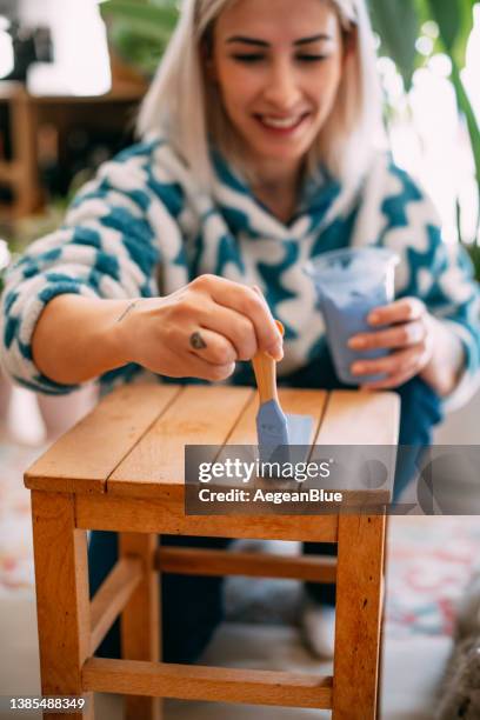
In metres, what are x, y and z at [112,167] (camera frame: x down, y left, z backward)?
(-0.29, 0.19, -1.31)

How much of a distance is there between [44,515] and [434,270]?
0.81 metres

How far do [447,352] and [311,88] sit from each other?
1.44ft

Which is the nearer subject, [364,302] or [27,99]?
[364,302]

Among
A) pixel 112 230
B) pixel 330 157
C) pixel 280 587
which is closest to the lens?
pixel 112 230

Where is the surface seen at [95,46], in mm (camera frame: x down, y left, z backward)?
(-1023, 470, -2855)

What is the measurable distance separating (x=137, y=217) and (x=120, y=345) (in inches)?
15.7

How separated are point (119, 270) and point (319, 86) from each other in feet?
1.33

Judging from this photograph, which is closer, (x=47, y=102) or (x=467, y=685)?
(x=467, y=685)

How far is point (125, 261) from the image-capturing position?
1.16 meters

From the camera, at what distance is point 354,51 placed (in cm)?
134

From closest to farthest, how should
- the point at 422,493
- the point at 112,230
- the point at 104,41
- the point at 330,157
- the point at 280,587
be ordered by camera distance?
the point at 422,493 < the point at 112,230 < the point at 330,157 < the point at 280,587 < the point at 104,41

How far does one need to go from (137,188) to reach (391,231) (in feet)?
1.38

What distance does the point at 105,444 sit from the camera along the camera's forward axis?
948 millimetres

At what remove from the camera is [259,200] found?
137 cm

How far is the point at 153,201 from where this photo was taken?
1.27 meters

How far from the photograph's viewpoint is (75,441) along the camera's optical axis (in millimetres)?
957

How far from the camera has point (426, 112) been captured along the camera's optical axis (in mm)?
2125

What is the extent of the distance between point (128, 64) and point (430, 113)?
909 mm

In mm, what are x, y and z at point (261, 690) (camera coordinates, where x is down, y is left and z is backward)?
(342, -23, -907)

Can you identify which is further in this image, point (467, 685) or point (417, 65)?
point (417, 65)

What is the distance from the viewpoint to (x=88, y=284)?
3.52 ft

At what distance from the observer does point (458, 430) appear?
7.00 feet
